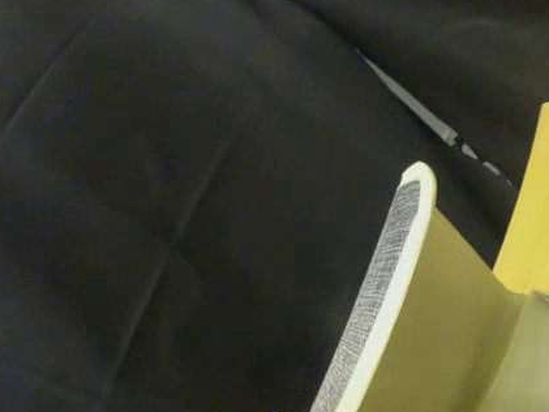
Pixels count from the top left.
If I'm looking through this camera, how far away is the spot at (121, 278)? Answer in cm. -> ~77.6 centimetres
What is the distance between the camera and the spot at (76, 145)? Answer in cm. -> ~77.7 centimetres
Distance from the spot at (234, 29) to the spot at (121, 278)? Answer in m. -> ~0.614 metres
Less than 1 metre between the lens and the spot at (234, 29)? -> yes
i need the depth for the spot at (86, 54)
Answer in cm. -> ~77.8 centimetres
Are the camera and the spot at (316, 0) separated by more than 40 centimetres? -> yes
